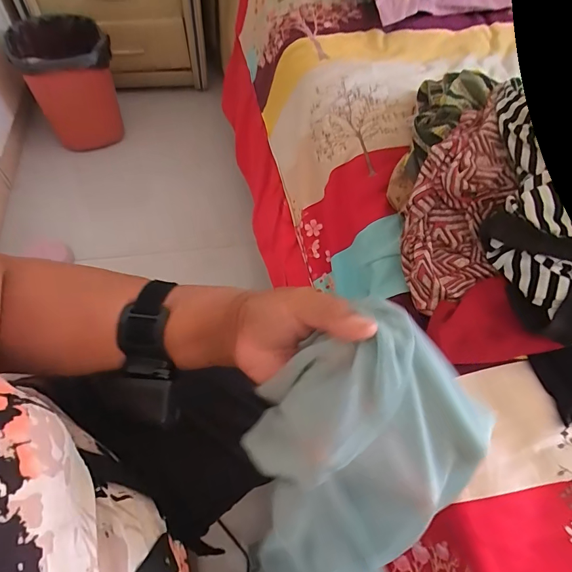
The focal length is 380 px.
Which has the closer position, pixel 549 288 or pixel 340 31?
pixel 549 288

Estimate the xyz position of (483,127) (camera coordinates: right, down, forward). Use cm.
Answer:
(21.1, -16.9, 40.8)

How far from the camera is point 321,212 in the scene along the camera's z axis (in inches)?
23.71

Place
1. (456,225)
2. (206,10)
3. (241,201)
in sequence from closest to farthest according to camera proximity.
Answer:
(456,225)
(206,10)
(241,201)

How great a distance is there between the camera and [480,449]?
0.205 m

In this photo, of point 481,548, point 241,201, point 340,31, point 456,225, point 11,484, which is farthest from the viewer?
point 241,201

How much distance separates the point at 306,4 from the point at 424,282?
0.648m

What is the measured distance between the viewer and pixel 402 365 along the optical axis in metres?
0.203

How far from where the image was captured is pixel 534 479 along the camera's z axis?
358 millimetres

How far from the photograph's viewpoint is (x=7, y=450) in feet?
0.671

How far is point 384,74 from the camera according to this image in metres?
0.645

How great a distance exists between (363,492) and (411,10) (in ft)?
2.712

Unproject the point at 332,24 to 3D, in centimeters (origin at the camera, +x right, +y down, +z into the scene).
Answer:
(8.9, -49.5, 72.4)

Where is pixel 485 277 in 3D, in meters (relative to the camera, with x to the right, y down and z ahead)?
(0.221, -0.010, 0.424)

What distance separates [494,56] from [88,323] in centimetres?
82.7

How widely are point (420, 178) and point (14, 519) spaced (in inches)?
17.77

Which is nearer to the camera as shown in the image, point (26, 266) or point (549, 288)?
point (26, 266)

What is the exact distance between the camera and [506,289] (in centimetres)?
40.1

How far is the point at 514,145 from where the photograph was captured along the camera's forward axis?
0.399m

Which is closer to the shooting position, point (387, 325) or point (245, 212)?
point (387, 325)

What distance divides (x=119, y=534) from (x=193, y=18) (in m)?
1.302

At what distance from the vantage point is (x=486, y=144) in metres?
0.412

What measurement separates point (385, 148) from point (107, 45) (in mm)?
948
